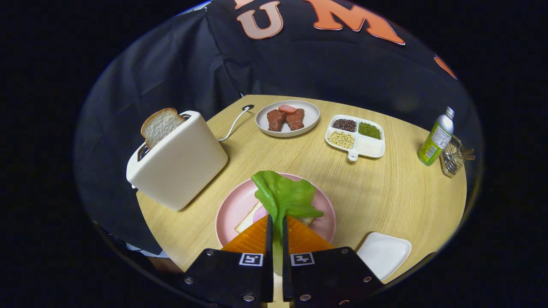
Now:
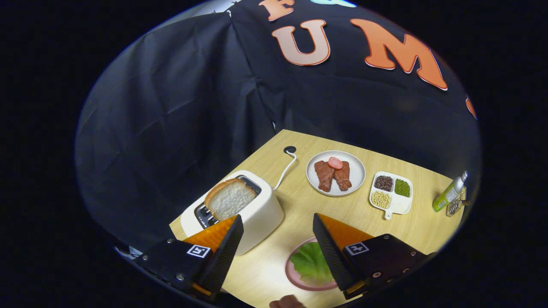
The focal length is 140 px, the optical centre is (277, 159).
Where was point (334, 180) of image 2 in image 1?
[285, 124]
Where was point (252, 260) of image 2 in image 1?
[194, 211]
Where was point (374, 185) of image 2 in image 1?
[331, 126]
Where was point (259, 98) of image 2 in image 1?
[226, 72]
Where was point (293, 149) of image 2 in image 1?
[252, 107]
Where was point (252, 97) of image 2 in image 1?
[219, 72]
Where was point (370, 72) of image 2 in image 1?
[321, 35]
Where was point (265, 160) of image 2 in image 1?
[222, 119]
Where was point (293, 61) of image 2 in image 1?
[254, 37]
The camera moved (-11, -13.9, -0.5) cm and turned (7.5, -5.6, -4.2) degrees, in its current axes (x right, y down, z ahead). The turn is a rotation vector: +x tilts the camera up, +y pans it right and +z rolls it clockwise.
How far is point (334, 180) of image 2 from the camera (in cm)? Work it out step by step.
In image 1: (285, 124)
Lens distortion: too large to triangulate
Depth by eye: about 42.2 cm
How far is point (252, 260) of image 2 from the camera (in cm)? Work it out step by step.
In image 1: (194, 211)
Lens distortion: too large to triangulate
Depth by eye: about 26.3 cm
